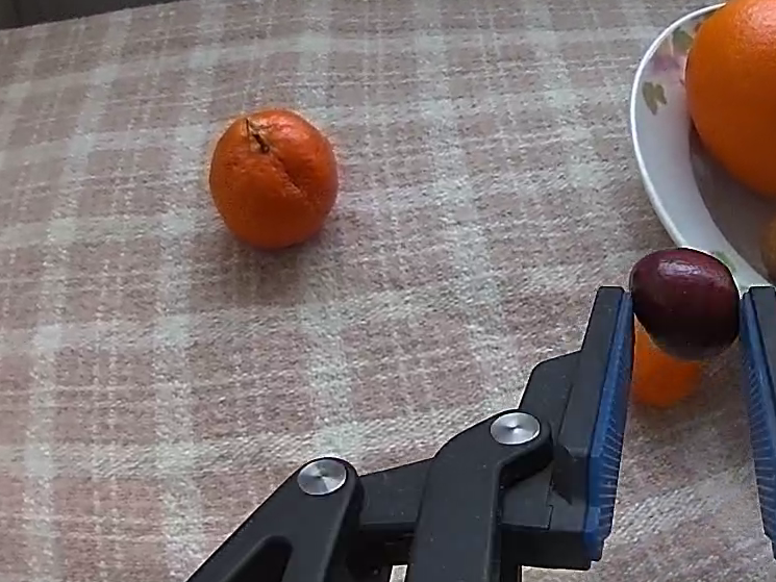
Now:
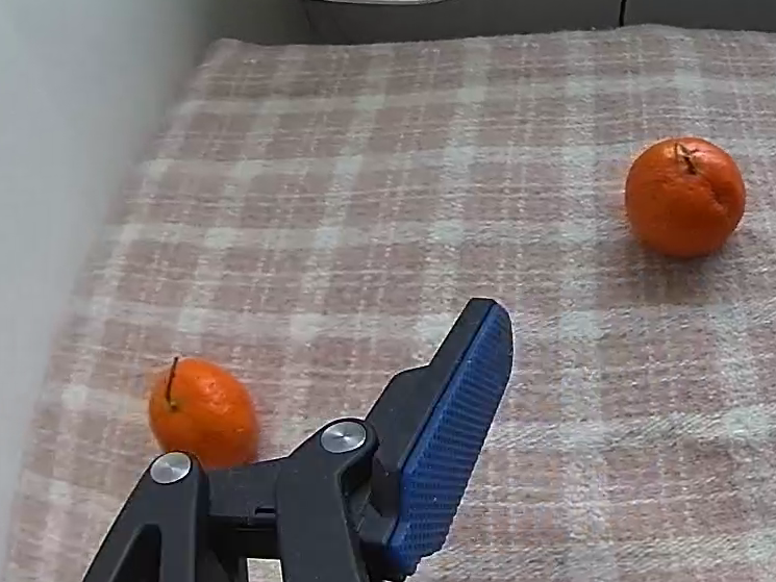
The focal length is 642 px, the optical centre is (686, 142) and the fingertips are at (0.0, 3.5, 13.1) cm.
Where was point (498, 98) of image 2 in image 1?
[127, 76]
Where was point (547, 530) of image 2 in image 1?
[149, 567]
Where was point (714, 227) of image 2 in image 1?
[294, 213]
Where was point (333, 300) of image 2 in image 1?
out of view
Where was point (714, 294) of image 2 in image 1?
[308, 290]
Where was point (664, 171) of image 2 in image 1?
[235, 151]
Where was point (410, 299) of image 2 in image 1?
[29, 309]
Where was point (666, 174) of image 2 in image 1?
[236, 155]
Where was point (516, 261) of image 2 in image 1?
[119, 261]
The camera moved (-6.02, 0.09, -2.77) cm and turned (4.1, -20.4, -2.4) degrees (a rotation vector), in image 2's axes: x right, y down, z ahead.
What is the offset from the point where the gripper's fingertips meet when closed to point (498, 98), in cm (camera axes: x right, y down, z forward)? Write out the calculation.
Same point in image 1: (127, 76)
Lens distortion: too large to triangulate
Estimated depth ≈ 27.3 cm
Right of the camera ≈ -8.3 cm
Down from the camera ≈ -1.9 cm
From the fingertips = (right, down, depth) - fingertips = (-8.3, -1.9, 27.3) - (0.0, 3.5, 13.1) = (-8.3, -5.4, 14.2) cm
If I closed now, would that point be between the fingertips? no
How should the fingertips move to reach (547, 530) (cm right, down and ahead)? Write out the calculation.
Same point in image 1: (149, 567)
Lens distortion: too large to triangulate
Estimated depth ≈ 15.0 cm
Right of the camera ≈ -3.8 cm
Down from the camera ≈ 10.7 cm
From the fingertips = (right, down, depth) - fingertips = (-3.8, 10.7, 15.0) - (0.0, 3.5, 13.1) = (-3.8, 7.2, 1.9) cm
If I closed now, would that point be between the fingertips? no
